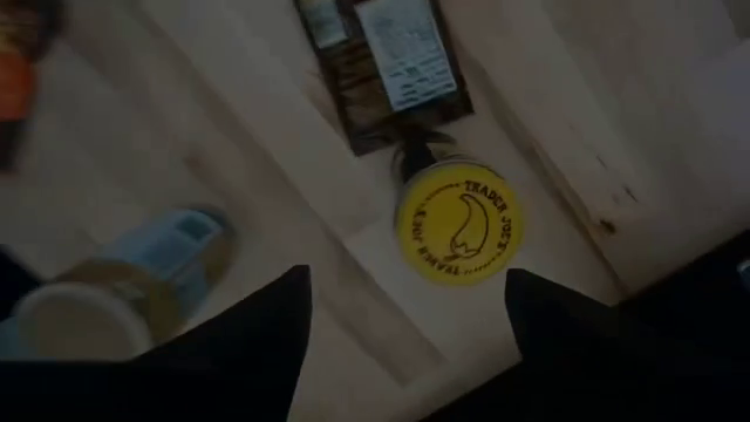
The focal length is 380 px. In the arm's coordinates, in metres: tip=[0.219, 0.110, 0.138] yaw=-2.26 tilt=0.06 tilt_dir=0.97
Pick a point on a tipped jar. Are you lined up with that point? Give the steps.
Tipped jar: pixel (455, 223)
Going straight down, the gripper lands at: (410, 225)
Gap right in the picture: about 0.017 m
Gap up in the picture: about 0.002 m
Picture right, in the arm's axes = (cos(yaw), sin(yaw)) = (cos(-2.26), sin(-2.26)) = (-0.636, -0.772)
Picture up, in the arm's axes = (-sin(yaw), cos(yaw)) = (0.772, -0.636)
Move = gap right * picture right + gap up * picture up = 0.017 * (-0.636, -0.772) + 0.002 * (0.772, -0.636) = (-0.009, -0.014) m
New position = tip + move = (0.219, 0.110) + (-0.009, -0.014) = (0.210, 0.096) m
Length of the move = sqrt((-0.009)^2 + (-0.014)^2) = 0.017 m
Lined up (within 0.02 m)? 0.017 < 0.02, so yes
